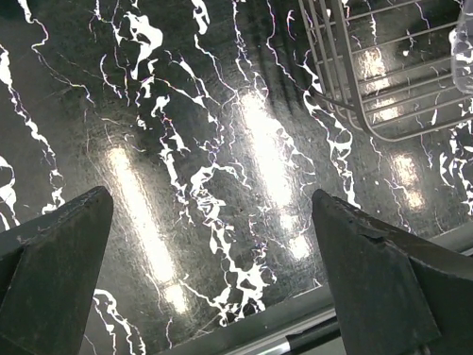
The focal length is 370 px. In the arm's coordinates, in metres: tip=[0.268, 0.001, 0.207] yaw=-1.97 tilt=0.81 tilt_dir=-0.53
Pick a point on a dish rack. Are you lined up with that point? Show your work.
Dish rack: pixel (392, 89)
Spot straight below the gripper: (186, 154)
Error right in the image ≈ 0.205 m
Error up in the image ≈ 0.066 m
Image right, in the arm's axes = (cos(yaw), sin(yaw)) = (cos(-1.97), sin(-1.97)) = (-0.389, -0.921)
Image up, in the arm's axes = (-sin(yaw), cos(yaw)) = (0.921, -0.389)
Move = error right × image right + error up × image up = 0.205 × (-0.389, -0.921) + 0.066 × (0.921, -0.389) = (-0.019, -0.214) m
Target = tip + move = (0.268, 0.001) + (-0.019, -0.214) = (0.249, -0.213) m
Distance to move = √((-0.019)² + (-0.214)²) = 0.215 m
Lined up (within 0.02 m)? 0.215 ≥ 0.02, so no
